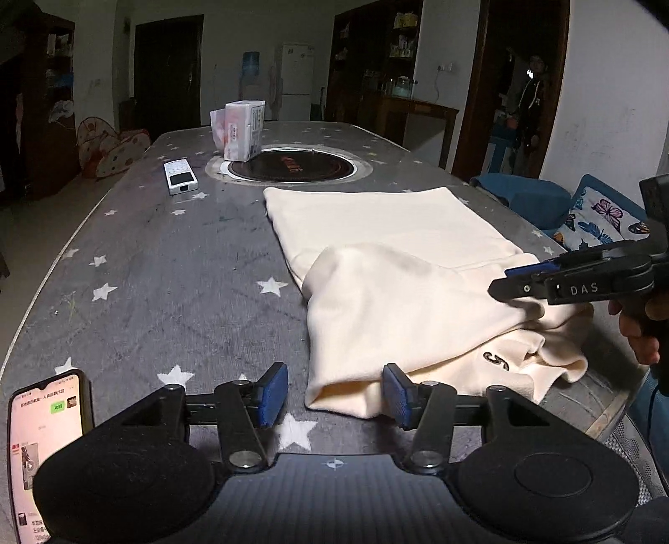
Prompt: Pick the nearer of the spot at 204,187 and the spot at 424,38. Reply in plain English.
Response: Of the spot at 204,187 and the spot at 424,38, the one in front from the camera's view is the spot at 204,187.

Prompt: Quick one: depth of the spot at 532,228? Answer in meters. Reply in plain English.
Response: The spot at 532,228 lies at roughly 0.43 m from the camera.

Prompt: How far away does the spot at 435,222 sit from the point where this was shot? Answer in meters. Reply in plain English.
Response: Relative to the camera, the spot at 435,222 sits at a depth of 0.37 m.

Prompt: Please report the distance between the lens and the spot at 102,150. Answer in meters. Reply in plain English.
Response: The spot at 102,150 is at a depth of 2.42 m.

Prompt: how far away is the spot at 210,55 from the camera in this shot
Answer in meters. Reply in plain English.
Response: The spot at 210,55 sits 3.20 m from the camera.

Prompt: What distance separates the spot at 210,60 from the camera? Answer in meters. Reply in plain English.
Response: The spot at 210,60 appears at a camera distance of 3.25 m.

